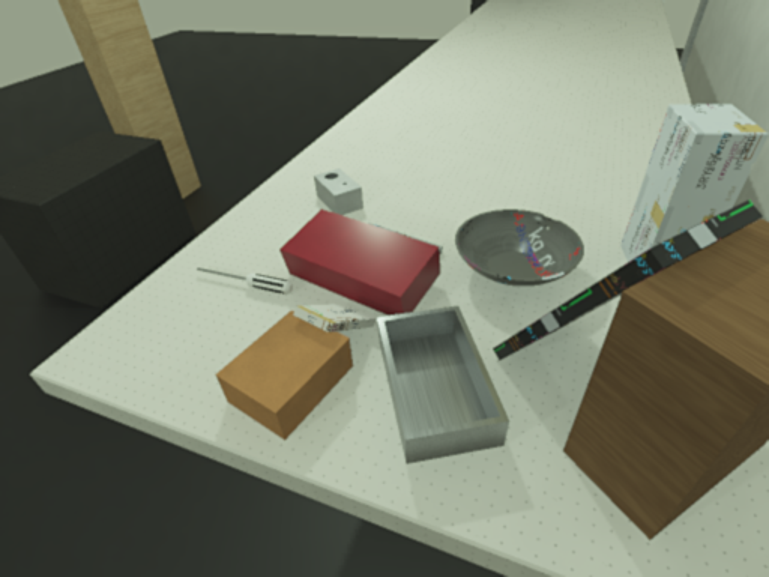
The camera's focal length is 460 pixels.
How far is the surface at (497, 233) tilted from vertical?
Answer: 50 degrees
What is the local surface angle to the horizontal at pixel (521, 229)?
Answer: 43 degrees
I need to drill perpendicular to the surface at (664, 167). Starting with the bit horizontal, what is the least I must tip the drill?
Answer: 0 degrees
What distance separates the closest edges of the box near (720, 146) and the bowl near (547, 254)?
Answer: 6 cm
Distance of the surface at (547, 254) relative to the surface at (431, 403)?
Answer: 23 cm
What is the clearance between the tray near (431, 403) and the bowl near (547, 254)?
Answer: 5 cm
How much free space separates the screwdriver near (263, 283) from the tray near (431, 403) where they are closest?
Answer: 12 cm
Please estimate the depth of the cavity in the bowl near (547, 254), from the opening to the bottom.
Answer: 3 cm
